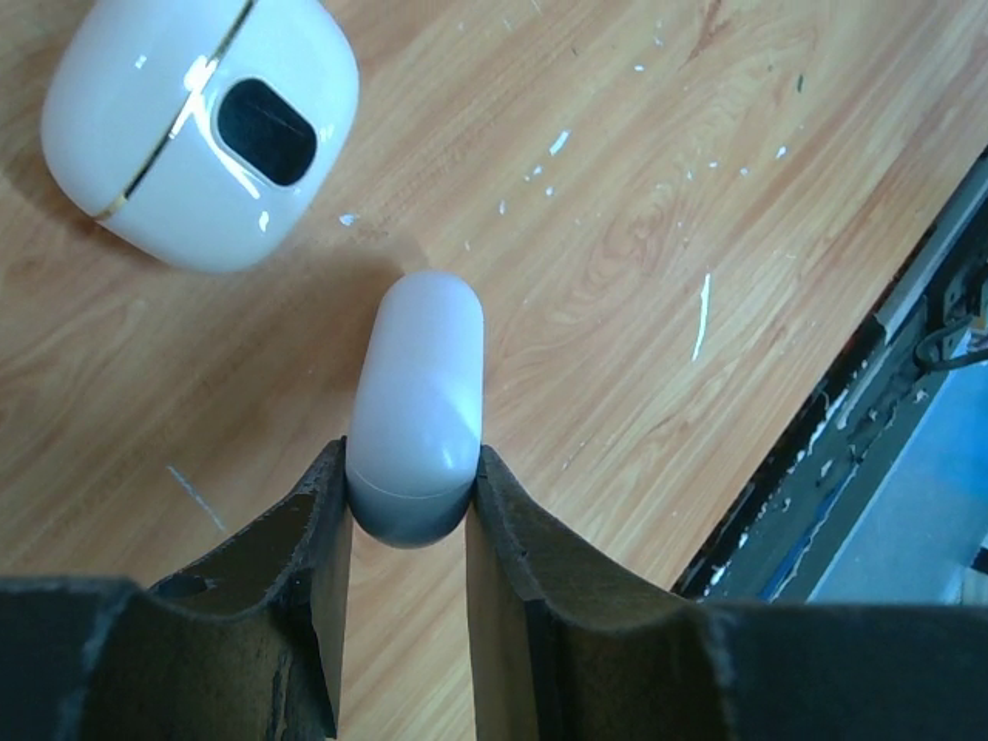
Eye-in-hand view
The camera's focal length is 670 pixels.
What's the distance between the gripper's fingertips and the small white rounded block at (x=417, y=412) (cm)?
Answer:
3.3 cm
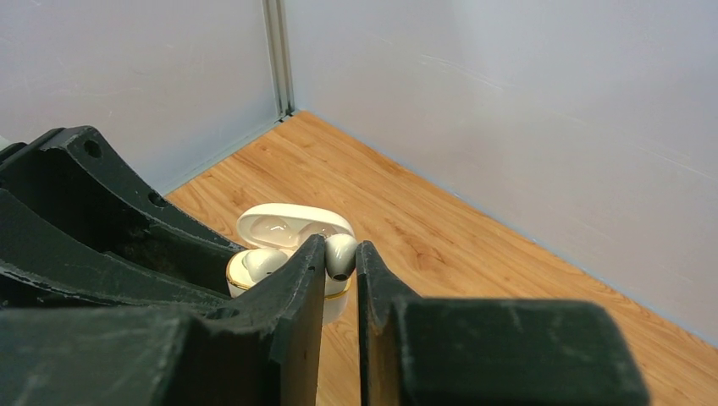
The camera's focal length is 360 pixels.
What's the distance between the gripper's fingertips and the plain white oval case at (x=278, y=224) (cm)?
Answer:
3.1 cm
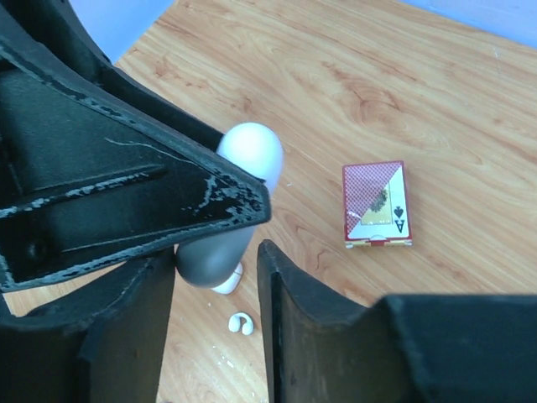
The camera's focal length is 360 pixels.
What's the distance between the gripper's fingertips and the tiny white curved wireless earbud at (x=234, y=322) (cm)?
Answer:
27.7 cm
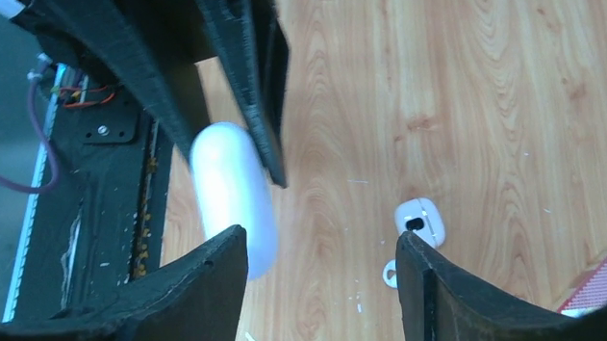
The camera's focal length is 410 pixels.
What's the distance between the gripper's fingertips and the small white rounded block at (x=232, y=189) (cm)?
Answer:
4.2 cm
